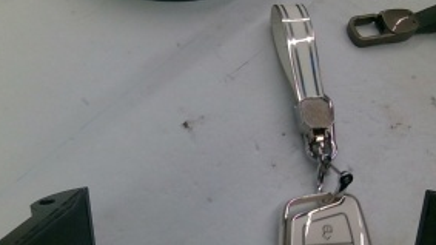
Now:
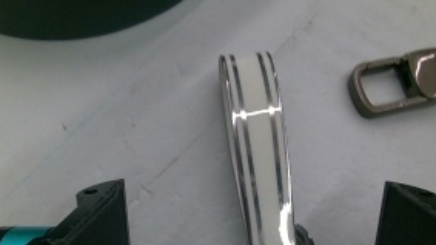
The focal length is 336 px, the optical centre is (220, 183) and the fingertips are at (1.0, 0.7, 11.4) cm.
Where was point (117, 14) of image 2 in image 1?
out of view
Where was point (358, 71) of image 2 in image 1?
[352, 20]
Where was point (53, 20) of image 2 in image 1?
out of view
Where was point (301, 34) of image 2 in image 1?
[317, 4]
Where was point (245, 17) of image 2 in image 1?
out of view
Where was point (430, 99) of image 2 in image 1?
[396, 34]
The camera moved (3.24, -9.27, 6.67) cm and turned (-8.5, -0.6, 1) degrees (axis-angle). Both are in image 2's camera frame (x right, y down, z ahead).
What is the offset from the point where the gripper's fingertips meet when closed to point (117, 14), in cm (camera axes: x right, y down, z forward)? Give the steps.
In image 1: out of view, so can't triangulate
Estimated depth ≈ 12.6 cm
Right of the camera = (x - centre x) × depth / focal length = (117 - 220) × 12.6 / 336 = -3.9 cm
Down from the camera = (y - centre y) × depth / focal length = (14 - 183) × 12.6 / 336 = -6.3 cm
From the fingertips = (right, down, depth) - fingertips = (-3.9, -6.3, 12.6) - (1.0, 0.7, 11.4) = (-4.9, -7.0, 1.2) cm
Between the fingers? no
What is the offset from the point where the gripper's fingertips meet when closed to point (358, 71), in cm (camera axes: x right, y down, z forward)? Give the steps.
In image 1: (352, 20)
Lens distortion: small
Without the rotation = (352, 20) rotated by (8.5, 0.6, -1) degrees = (365, -50)
Disparity in y = -50 - 71 = -121 px
Pixels from centre = -50 - 183 = -233 px
Depth = (focal length × move down - pixels from centre × move ahead) / disparity = (336 × (-9.27) - (-233) × 6.67) / (-121) = (-3114.72 - (-1554.11)) / (-121) = -1560.61 / (-121) = 12.9 cm
Right of the camera = (x - centre x) × depth / focal length = (358 - 220) × 12.9 / 336 = 5.3 cm
Down from the camera = (y - centre y) × depth / focal length = (71 - 183) × 12.9 / 336 = -4.3 cm
From the fingertips = (right, down, depth) - fingertips = (5.3, -4.3, 12.9) - (1.0, 0.7, 11.4) = (4.3, -5.0, 1.5) cm
Between the fingers? no
